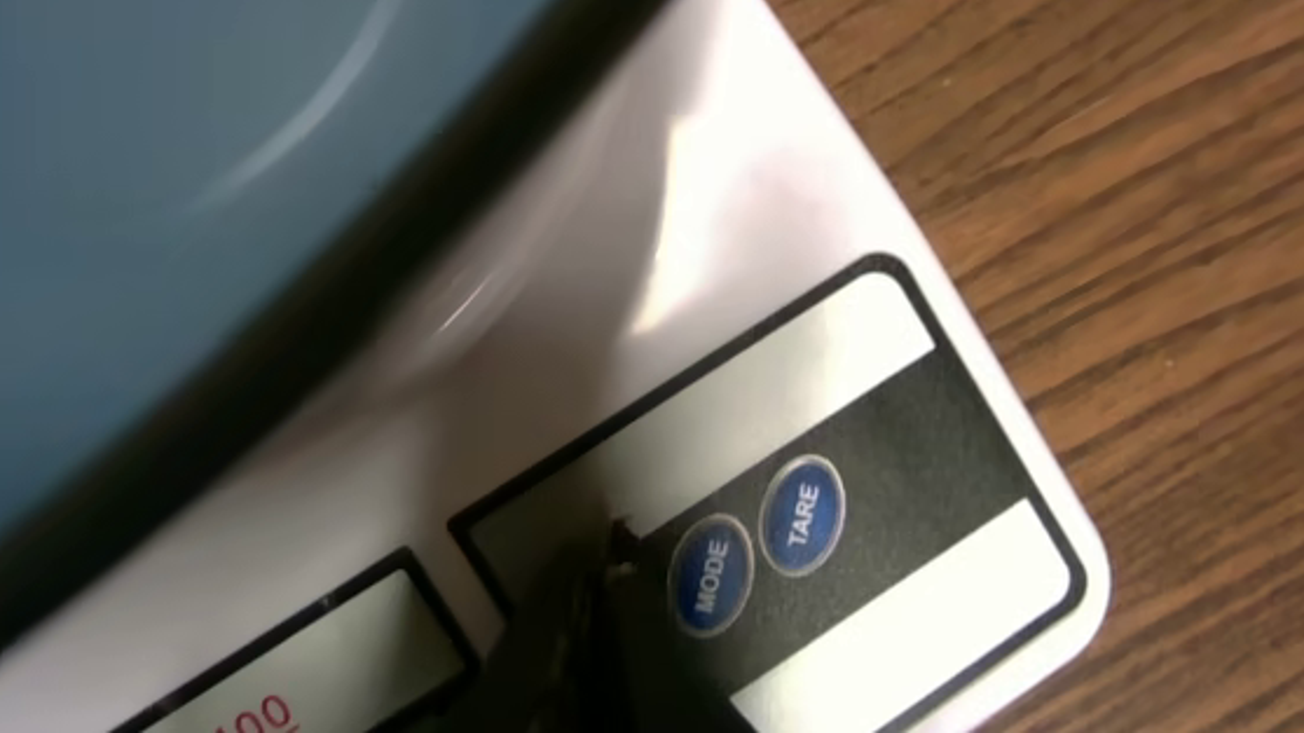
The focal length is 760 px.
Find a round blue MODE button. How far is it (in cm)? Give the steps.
Pixel: (712, 553)
Edge pixels: (711, 516), (711, 635)
Size in pixels = 635 - 516 = 119 px
True size ~ 1.5 cm
Distance from the camera = focal length * true size / size in pixels = 760 * 1.5 / 119 = 9.6 cm
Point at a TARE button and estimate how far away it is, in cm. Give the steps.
Pixel: (801, 518)
Edge pixels: (801, 457), (801, 574)
Size in pixels = 574 - 457 = 117 px
True size ~ 1.5 cm
Distance from the camera = focal length * true size / size in pixels = 760 * 1.5 / 117 = 9.7 cm
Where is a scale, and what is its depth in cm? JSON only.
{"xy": [719, 382], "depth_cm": 9.8}
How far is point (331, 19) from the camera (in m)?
0.11
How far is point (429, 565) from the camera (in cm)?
9.5
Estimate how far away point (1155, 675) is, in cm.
11.5
